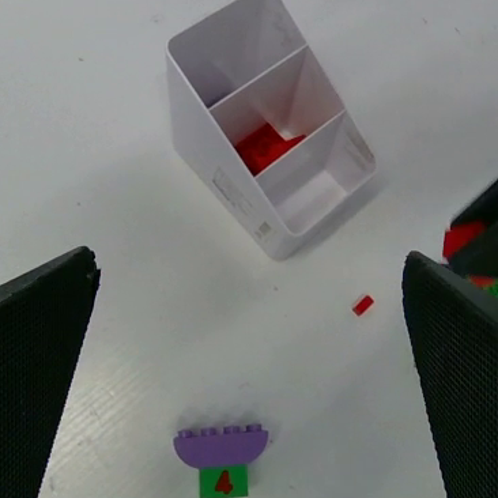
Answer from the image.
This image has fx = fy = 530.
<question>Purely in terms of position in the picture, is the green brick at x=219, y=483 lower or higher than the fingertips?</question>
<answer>lower</answer>
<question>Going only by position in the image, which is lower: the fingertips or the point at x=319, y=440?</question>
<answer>the point at x=319, y=440</answer>
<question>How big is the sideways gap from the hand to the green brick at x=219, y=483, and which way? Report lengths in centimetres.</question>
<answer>left: 2.5 centimeters</answer>
